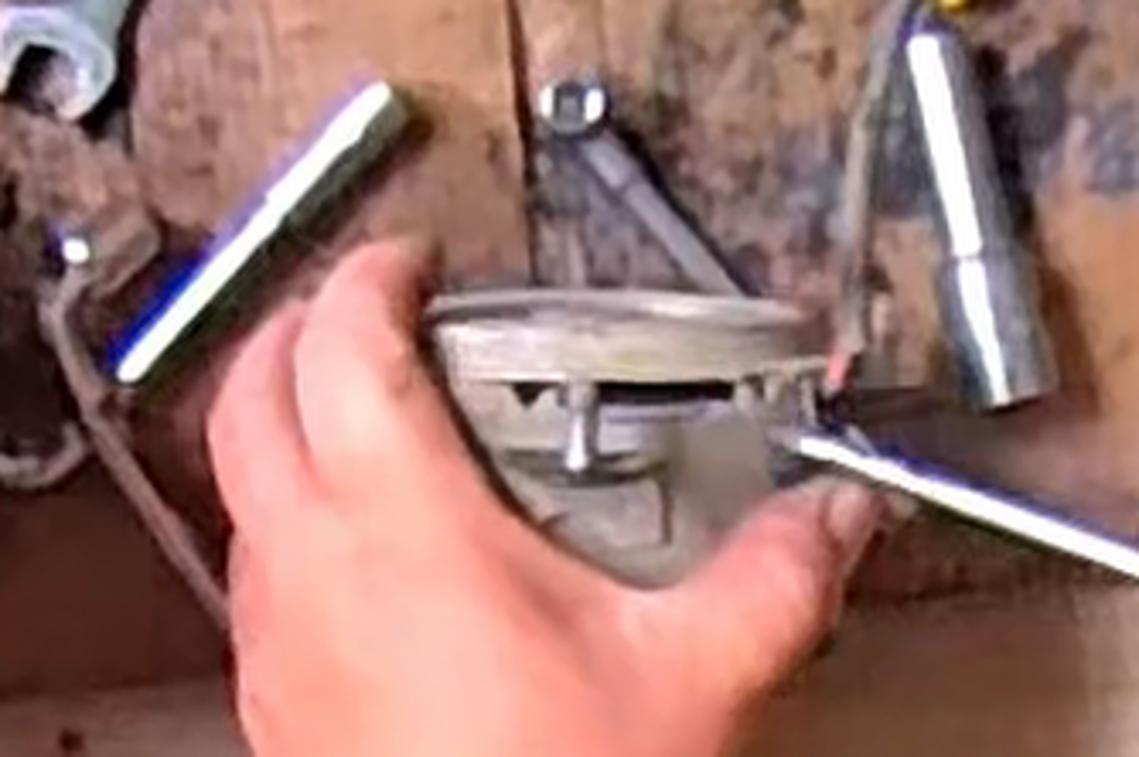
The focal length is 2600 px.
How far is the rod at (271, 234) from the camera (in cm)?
54.6
